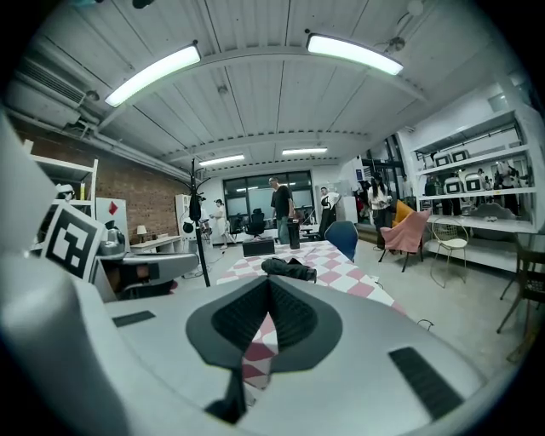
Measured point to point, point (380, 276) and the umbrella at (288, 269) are 1.81 m apart.
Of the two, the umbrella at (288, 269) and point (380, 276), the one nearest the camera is the umbrella at (288, 269).
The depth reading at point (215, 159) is 2.96 m.
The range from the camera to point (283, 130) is 2.66 m.
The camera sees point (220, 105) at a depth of 1.67 m.
